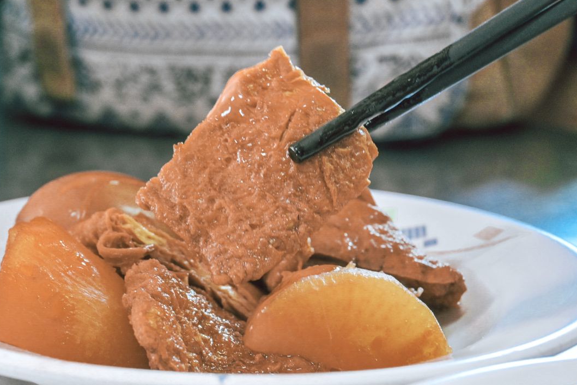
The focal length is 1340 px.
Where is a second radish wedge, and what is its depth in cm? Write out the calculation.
Pixel: (347, 321)
Edge pixels: (251, 316), (442, 331)
Apparent size = √((442 − 251)² + (331 − 316)²) = 192 px
Physical size ≈ 4.9 cm
Distance from the camera = focal length × physical size / apparent size = 1340 × 4.9 / 192 = 34.2 cm
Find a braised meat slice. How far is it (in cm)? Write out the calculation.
Pixel: (256, 173)
Edge pixels: (194, 246), (326, 91)
Apparent size = √((326 − 194)² + (246 − 91)²) = 204 px
Physical size ≈ 5.5 cm
Distance from the camera = focal length × physical size / apparent size = 1340 × 5.5 / 204 = 36.1 cm
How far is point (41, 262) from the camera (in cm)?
35.9
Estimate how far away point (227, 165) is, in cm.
36.4
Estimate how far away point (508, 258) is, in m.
0.406
